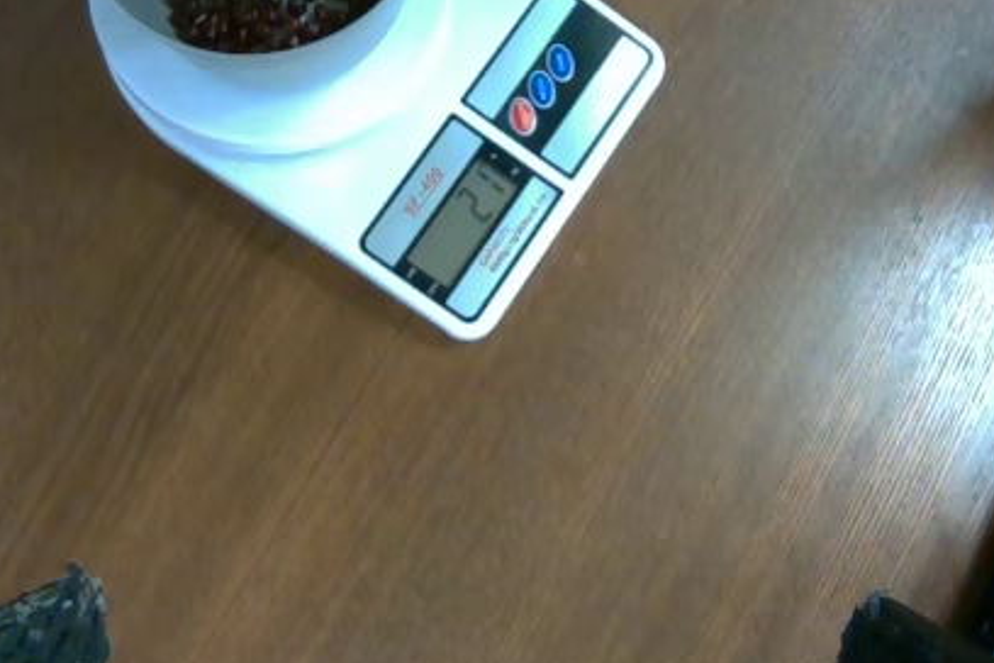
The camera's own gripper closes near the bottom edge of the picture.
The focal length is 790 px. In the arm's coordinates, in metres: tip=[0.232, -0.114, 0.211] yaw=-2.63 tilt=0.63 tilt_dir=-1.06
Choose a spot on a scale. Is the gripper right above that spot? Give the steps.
Scale: at (422, 149)
Where the gripper would land: (482, 540)
Error right in the image ≈ -0.025 m
Error up in the image ≈ 0.153 m
Image right, in the arm's axes = (cos(yaw), sin(yaw)) = (cos(-2.63), sin(-2.63)) = (-0.872, -0.490)
Image up, in the arm's axes = (-sin(yaw), cos(yaw)) = (0.490, -0.872)
Move = error right · image right + error up · image up = -0.025 · (-0.872, -0.490) + 0.153 · (0.490, -0.872) = (0.097, -0.121) m
Target = tip + move = (0.232, -0.114) + (0.097, -0.121) = (0.329, -0.235) m
Distance to move = √(0.097² + (-0.121)²) = 0.155 m
Lined up (within 0.02 m)? 0.155 ≥ 0.02, so no
